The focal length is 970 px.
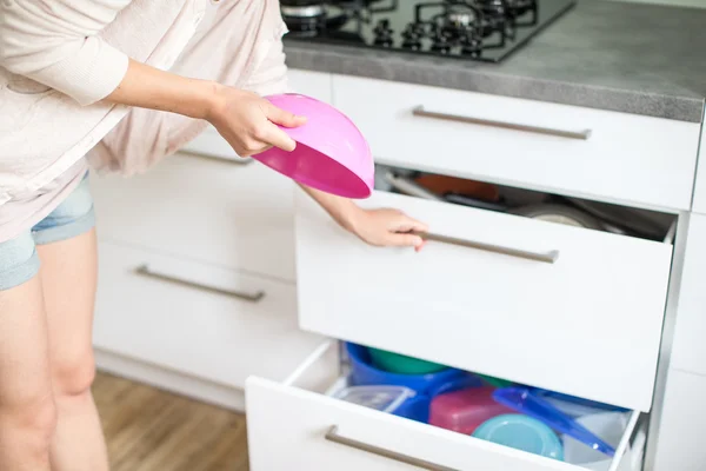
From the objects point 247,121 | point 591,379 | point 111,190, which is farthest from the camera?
point 111,190

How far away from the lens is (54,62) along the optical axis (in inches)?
41.0

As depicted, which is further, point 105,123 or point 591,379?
point 591,379

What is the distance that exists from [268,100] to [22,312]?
16.3 inches

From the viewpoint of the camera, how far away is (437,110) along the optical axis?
58.3 inches

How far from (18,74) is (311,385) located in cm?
89

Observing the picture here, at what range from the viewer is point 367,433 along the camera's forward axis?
1.39 metres

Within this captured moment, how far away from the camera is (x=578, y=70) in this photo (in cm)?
142

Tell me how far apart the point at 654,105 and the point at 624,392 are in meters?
0.43

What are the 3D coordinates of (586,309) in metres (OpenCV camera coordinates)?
(0.34, 0.11, 1.41)

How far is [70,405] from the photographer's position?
148 cm

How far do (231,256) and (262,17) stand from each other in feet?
1.89

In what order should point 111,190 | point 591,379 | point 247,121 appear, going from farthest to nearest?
point 111,190 > point 591,379 > point 247,121

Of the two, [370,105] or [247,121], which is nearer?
[247,121]

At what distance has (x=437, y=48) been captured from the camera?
152cm

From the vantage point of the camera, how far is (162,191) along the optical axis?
184 cm

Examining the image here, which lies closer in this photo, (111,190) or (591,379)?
(591,379)

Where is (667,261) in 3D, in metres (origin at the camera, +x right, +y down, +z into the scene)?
(0.43, 0.04, 1.32)

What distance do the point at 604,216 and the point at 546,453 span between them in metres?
0.39

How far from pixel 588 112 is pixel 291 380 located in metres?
0.62

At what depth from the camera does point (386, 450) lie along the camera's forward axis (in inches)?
54.5

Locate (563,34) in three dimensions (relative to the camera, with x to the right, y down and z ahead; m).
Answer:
(0.35, -0.34, 1.64)

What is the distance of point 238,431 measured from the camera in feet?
6.44
